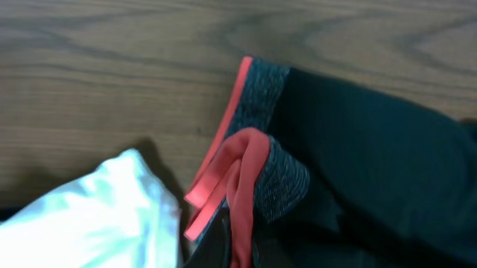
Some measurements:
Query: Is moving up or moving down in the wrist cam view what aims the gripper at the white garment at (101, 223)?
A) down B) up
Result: A
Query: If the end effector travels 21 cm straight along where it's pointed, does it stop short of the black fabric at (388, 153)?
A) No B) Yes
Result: A
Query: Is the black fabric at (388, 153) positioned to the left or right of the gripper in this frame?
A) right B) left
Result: A
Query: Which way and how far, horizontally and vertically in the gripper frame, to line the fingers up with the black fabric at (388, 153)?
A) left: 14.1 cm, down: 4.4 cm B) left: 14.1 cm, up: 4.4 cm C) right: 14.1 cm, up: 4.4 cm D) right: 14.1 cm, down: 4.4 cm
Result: D
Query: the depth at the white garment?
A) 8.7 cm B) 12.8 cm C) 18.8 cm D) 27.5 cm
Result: C
